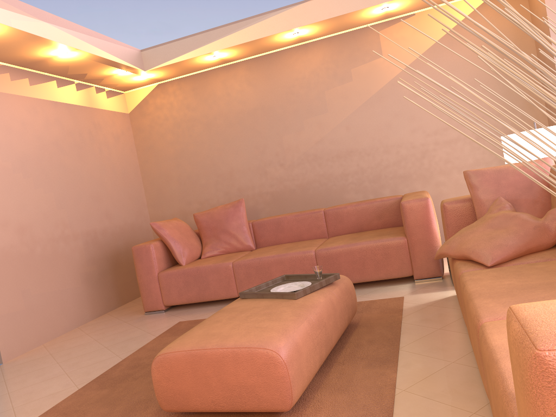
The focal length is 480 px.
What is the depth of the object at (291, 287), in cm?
276.7
